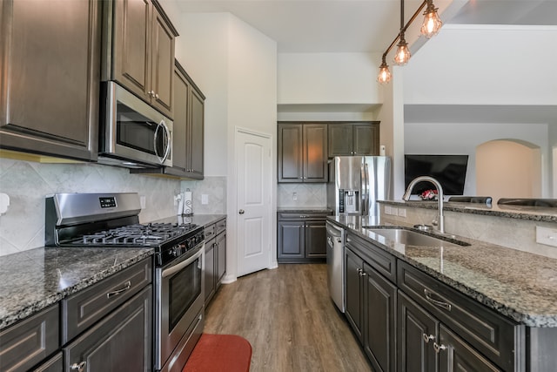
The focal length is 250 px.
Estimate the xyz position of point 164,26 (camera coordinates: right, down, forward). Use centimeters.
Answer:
(-89, -125, 193)

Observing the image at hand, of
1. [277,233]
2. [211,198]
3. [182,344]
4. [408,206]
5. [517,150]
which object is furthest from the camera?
[517,150]

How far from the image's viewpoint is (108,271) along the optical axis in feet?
3.10

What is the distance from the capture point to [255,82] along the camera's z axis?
3.74 meters

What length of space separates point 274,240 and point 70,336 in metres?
3.21

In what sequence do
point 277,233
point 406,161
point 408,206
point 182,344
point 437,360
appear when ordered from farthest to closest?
1. point 406,161
2. point 277,233
3. point 408,206
4. point 182,344
5. point 437,360

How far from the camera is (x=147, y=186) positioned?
8.13 feet

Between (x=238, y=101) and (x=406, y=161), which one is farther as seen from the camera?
(x=406, y=161)

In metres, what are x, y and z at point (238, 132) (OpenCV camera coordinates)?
(-0.57, -0.75, 3.46)

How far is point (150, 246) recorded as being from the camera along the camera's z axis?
1.32 meters

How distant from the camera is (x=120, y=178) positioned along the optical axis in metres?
2.03

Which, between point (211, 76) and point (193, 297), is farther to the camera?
point (211, 76)

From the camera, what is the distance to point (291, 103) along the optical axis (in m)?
4.45

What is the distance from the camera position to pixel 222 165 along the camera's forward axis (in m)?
3.36

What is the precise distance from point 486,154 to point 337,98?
5.80 meters

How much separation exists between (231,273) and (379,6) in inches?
161

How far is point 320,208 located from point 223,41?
3.19 m

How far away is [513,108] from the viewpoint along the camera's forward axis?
466 centimetres

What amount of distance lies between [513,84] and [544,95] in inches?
22.8

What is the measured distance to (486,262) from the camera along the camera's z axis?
1010 millimetres

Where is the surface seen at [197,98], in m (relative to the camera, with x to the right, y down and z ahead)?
(-1.02, -1.09, 3.08)

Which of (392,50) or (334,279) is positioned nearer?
(334,279)

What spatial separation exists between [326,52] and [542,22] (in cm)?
282
